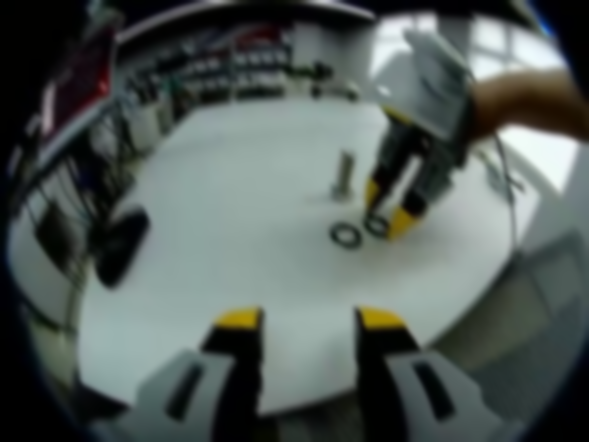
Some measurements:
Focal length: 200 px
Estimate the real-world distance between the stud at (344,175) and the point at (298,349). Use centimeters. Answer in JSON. {"result_cm": 19.9}
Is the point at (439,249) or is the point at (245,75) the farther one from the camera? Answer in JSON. {"result": "point at (245,75)"}
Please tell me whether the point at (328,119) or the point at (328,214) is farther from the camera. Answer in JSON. {"result": "point at (328,119)"}
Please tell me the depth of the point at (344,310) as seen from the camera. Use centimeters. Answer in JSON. {"result_cm": 15.3}
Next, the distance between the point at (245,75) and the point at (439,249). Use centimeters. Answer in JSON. {"result_cm": 523.1}
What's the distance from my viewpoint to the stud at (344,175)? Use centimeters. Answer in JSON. {"result_cm": 23.6}
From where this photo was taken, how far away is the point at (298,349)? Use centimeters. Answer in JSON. {"result_cm": 12.7}
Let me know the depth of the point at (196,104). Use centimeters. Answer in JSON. {"result_cm": 309.4}
